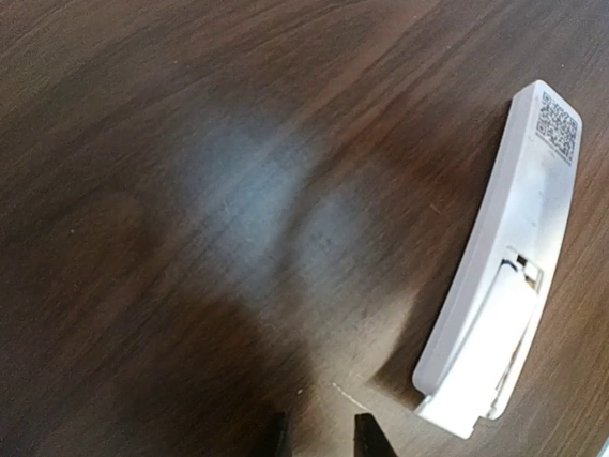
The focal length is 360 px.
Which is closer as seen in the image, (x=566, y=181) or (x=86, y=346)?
(x=86, y=346)

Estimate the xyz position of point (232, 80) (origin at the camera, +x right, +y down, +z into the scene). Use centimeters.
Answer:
(-2.8, -5.7, 13.0)

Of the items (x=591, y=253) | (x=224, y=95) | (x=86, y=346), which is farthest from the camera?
(x=591, y=253)

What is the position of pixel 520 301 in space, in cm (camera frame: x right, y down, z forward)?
(7.9, 2.6, 11.4)

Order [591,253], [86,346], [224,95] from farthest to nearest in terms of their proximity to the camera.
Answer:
[591,253] > [224,95] > [86,346]

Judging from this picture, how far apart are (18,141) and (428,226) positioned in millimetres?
169

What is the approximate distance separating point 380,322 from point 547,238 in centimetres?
7.6

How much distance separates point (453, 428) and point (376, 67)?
144 millimetres

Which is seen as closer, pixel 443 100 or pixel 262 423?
pixel 262 423

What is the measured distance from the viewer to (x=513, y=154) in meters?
0.13

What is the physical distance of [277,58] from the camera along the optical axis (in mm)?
134

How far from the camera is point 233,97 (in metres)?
0.13

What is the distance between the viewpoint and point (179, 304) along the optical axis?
11.5 cm

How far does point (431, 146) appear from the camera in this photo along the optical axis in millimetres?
140

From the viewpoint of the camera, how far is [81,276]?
0.361ft

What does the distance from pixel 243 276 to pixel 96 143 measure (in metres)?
0.07

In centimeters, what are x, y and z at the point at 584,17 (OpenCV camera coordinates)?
(21.7, -16.9, 19.0)

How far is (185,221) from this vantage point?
11.9cm

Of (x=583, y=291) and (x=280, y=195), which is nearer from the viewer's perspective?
(x=280, y=195)

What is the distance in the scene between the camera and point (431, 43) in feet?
0.49

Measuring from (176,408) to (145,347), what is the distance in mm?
24

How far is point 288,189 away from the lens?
0.13 meters

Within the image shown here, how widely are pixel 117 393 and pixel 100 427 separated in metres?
0.02
